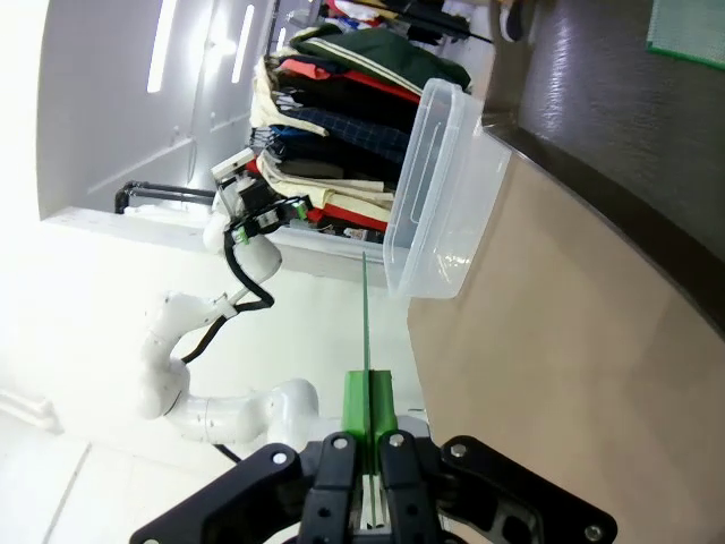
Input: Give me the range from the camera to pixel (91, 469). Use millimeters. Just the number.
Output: 2342
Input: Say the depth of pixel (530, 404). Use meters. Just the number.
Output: 0.367
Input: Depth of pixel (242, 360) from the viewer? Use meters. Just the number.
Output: 2.081
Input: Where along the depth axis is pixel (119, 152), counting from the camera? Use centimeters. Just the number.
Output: 243.3
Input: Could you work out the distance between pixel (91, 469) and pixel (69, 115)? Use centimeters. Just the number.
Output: 245.2
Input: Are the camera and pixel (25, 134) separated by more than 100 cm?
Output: yep
